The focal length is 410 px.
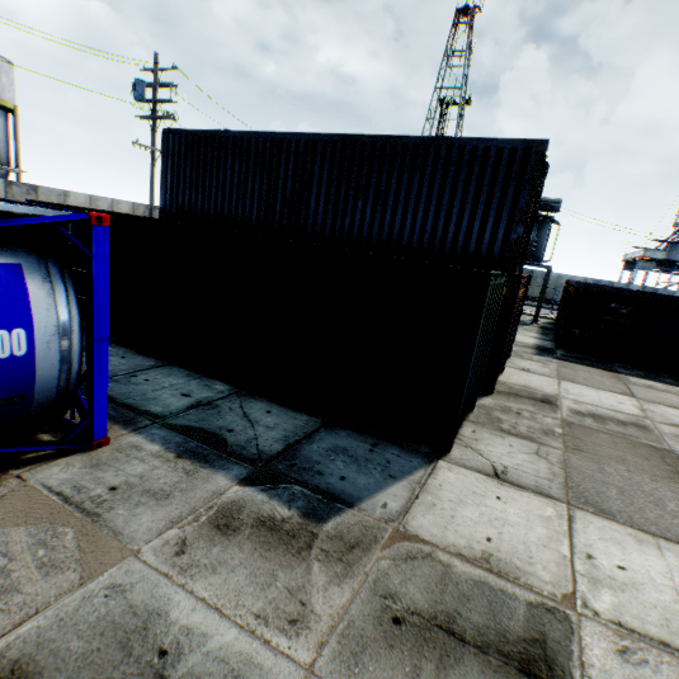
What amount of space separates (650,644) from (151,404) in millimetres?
7093

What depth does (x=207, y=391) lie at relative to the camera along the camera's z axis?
779cm

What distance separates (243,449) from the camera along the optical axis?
19.4 feet

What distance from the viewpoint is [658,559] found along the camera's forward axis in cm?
482

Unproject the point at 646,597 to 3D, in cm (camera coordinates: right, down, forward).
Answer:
(324, 272, 419)

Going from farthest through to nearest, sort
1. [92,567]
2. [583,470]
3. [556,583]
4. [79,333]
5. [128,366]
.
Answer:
[128,366] → [583,470] → [79,333] → [556,583] → [92,567]

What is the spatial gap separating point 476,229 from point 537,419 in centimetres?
475

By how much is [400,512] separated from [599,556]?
237cm

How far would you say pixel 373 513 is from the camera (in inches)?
193

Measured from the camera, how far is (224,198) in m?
13.5

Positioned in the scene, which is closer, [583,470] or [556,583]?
[556,583]

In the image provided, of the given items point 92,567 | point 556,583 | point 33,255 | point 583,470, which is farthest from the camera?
point 583,470

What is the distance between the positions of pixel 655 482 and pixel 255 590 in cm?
688

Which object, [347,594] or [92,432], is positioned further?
[92,432]

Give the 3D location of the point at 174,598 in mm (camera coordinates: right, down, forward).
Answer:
(-1403, 2209, 3414)

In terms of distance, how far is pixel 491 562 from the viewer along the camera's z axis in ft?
14.3

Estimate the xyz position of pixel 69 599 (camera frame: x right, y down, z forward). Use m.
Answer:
(-2.20, 2.12, 3.27)

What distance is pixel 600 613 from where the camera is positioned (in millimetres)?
3893

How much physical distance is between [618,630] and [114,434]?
20.8 ft

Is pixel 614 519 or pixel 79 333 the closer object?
pixel 79 333

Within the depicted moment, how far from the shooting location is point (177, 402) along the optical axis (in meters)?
7.12

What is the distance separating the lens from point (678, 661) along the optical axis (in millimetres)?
3491

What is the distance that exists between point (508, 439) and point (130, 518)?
6375 mm
